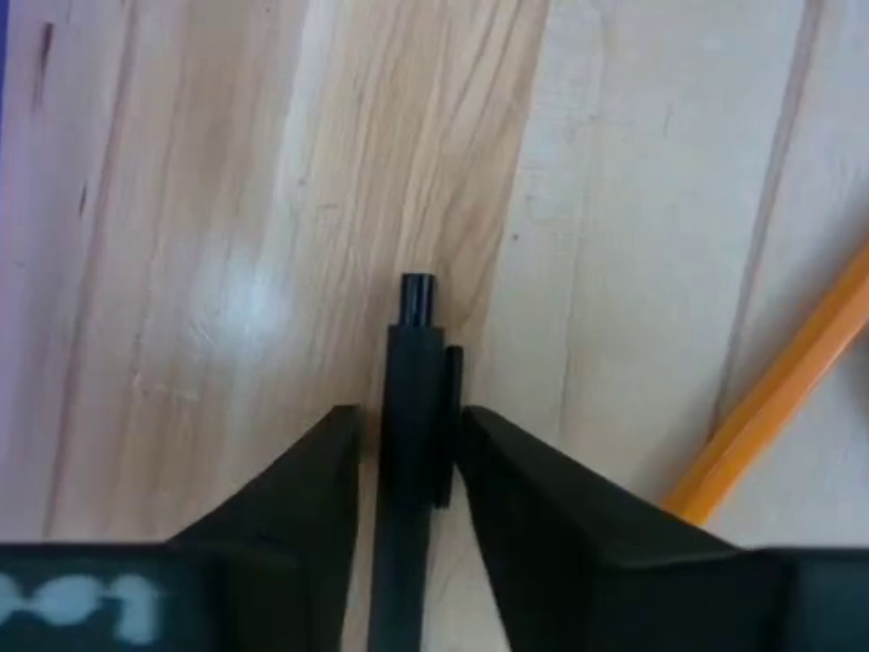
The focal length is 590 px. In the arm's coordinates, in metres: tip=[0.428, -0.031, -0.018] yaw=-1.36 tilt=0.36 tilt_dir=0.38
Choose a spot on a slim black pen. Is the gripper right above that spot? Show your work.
Slim black pen: at (413, 392)
Spot straight below the gripper: (418, 433)
Error right in the picture ~ -0.001 m
Error up in the picture ~ 0.009 m
Picture right, in the arm's axes = (cos(yaw), sin(yaw)) = (cos(-1.36), sin(-1.36)) = (0.209, -0.978)
Picture up, in the arm's axes = (-sin(yaw), cos(yaw)) = (0.978, 0.209)
Move = error right * picture right + error up * picture up = -0.001 * (0.209, -0.978) + 0.009 * (0.978, 0.209) = (0.009, 0.003) m
Goal = tip + move = (0.428, -0.031) + (0.009, 0.003) = (0.437, -0.028) m
Distance to move = sqrt(0.009**2 + 0.003**2) = 0.009 m
Lined up (within 0.02 m)? 0.009 < 0.02, so yes
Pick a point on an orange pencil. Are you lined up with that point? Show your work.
Orange pencil: at (813, 354)
Spot straight below the gripper: (418, 433)
Error right in the picture ~ 0.059 m
Error up in the picture ~ 0.015 m
Picture right, in the arm's axes = (cos(yaw), sin(yaw)) = (cos(-1.36), sin(-1.36)) = (0.209, -0.978)
Picture up, in the arm's axes = (-sin(yaw), cos(yaw)) = (0.978, 0.209)
Move = error right * picture right + error up * picture up = 0.059 * (0.209, -0.978) + 0.015 * (0.978, 0.209) = (0.027, -0.055) m
Goal = tip + move = (0.428, -0.031) + (0.027, -0.055) = (0.455, -0.086) m
Distance to move = sqrt(0.027**2 + (-0.055)**2) = 0.061 m
Lined up (within 0.02 m)? 0.061 >= 0.02, so no
